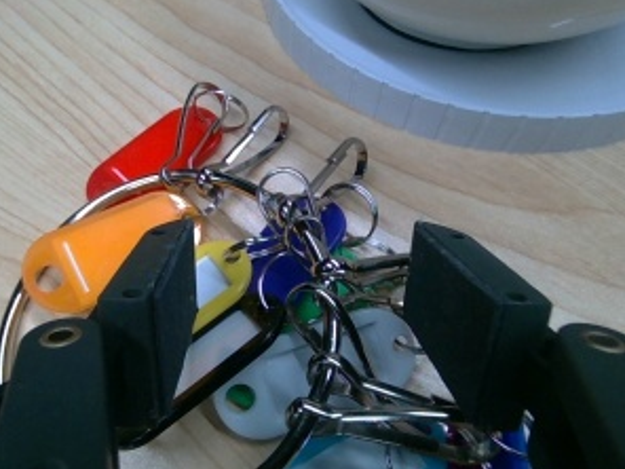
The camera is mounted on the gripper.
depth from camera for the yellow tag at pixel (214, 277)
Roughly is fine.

The range from the camera to the yellow tag at pixel (214, 277) is 0.10 m.

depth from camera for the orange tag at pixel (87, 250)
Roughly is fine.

The range from the camera to the orange tag at pixel (87, 250) is 0.11 m.

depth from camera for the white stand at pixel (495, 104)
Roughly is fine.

The range from the camera to the white stand at pixel (495, 104) is 0.14 m.

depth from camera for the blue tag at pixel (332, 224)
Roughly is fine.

The range from the camera to the blue tag at pixel (332, 224) is 0.12 m.

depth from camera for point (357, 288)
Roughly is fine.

The range from the camera to point (357, 288) is 0.11 m.

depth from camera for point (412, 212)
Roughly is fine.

The range from the camera to point (412, 212) is 0.14 m.

